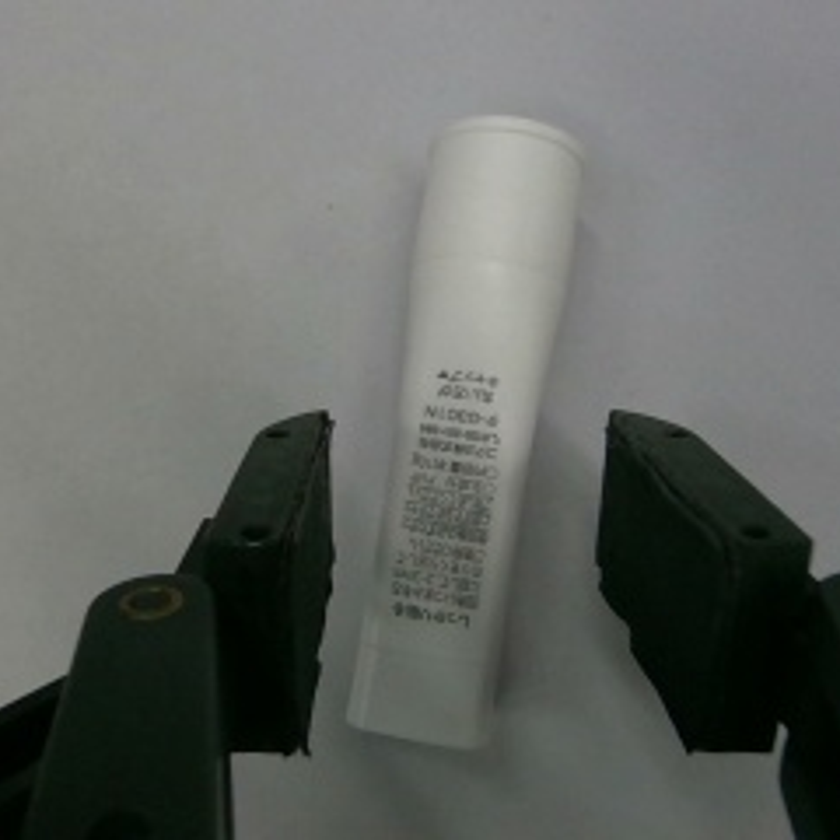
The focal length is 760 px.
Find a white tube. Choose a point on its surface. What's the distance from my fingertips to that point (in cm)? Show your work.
Where the fingertips would meet: pixel (461, 463), depth: about 11.2 cm
White tube: pixel (491, 257), depth: about 10.8 cm
Forward = object depth - fingertip depth = 10.8 - 11.2 = -0.4 cm
Right of the fingertips: about 0.4 cm
Down from the fingertips: about -3.0 cm
Straight-line distance = sqrt(forward^2 + right^2 + down^2) = sqrt((-0.4)^2 + 0.4^2 + (-3.0)^2) = 3.1 cm
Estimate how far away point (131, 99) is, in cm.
14.1
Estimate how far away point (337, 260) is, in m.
0.13
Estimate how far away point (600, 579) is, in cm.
12.1
